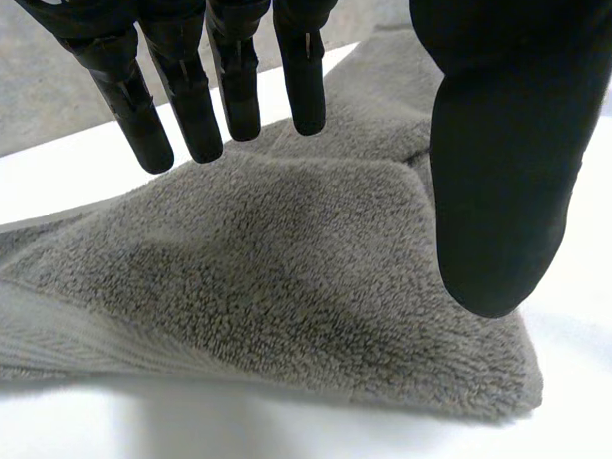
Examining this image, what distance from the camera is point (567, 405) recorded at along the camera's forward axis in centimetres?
14.5

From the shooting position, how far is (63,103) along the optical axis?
2.082 ft

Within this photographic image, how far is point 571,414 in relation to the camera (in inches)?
5.63

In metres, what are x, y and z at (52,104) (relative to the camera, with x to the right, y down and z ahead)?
(-0.406, -0.200, 0.626)

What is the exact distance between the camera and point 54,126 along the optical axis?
637mm

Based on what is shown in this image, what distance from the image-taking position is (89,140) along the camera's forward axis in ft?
1.943

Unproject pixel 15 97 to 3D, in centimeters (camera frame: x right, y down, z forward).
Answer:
(-44.2, -20.1, 59.6)

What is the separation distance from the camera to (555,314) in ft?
0.580

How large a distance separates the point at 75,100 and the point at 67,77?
0.036m

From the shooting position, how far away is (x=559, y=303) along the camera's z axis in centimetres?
18.1

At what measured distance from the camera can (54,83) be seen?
0.619 metres

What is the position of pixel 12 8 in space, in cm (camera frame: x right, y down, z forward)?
(-41.9, -31.6, 56.3)

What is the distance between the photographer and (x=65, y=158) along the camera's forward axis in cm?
53.4
